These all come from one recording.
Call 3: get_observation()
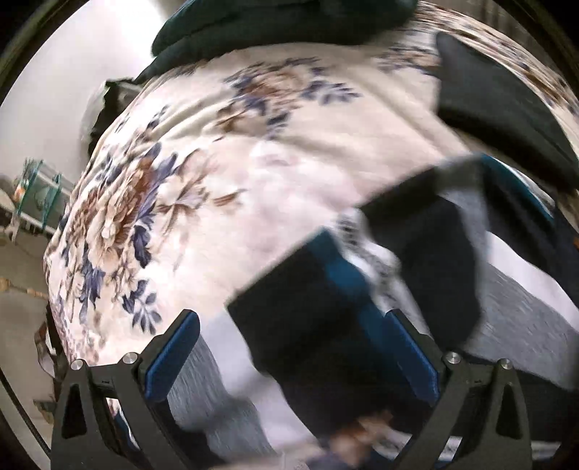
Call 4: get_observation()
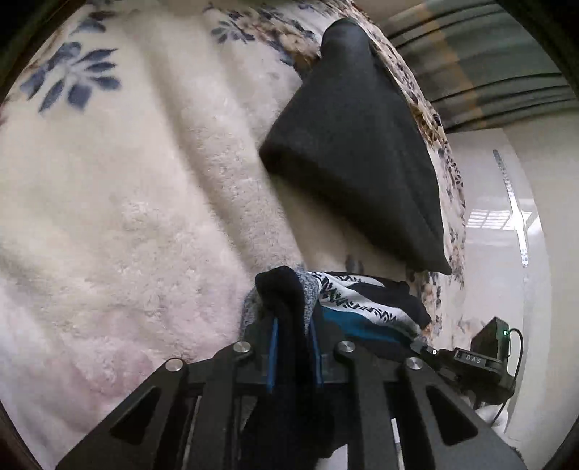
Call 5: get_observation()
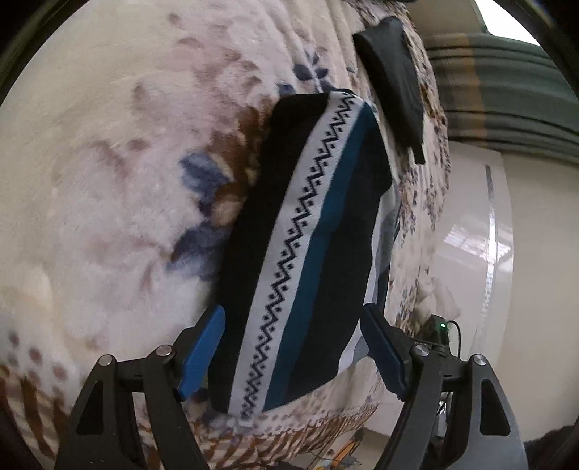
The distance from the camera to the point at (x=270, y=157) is 5.2 inches.
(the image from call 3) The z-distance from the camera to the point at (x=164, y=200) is 8.7 inches.
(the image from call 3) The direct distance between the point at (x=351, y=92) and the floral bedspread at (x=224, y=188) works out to 7.7 inches.
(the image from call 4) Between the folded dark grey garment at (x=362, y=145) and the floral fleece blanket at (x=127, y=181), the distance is 6.1 inches.
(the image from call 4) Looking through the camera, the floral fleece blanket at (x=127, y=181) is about 2.9 inches away.
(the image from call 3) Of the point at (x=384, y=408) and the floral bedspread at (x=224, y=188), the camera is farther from the floral bedspread at (x=224, y=188).
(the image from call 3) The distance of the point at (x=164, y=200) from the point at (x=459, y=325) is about 12.1 inches.
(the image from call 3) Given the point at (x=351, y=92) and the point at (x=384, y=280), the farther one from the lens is the point at (x=351, y=92).
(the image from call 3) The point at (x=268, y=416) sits 4.7 inches from the camera.
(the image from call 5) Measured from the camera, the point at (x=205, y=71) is 3.9 inches away.
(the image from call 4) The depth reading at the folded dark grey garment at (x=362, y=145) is 5.9 inches.
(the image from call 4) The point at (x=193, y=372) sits 2.6 inches from the camera.
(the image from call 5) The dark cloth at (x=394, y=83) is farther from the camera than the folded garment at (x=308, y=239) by 5.8 inches.
